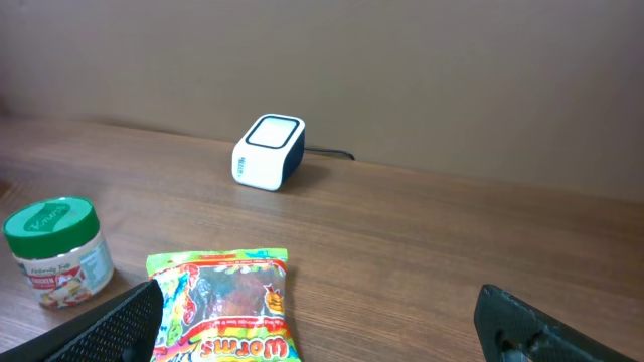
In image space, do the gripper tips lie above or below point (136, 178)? Below
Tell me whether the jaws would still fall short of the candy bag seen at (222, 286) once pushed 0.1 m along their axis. Yes
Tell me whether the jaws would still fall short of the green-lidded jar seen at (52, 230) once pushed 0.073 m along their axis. Yes
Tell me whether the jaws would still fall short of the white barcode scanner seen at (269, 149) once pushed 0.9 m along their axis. No
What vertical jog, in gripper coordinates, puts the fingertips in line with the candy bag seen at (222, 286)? Down: 0.133 m
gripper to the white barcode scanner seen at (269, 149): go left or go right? Left
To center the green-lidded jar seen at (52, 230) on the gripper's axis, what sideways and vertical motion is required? Left: 0.224 m, down: 0.080 m
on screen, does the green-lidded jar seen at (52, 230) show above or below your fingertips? Above
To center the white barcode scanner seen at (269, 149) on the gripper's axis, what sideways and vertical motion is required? Left: 0.080 m, down: 0.095 m
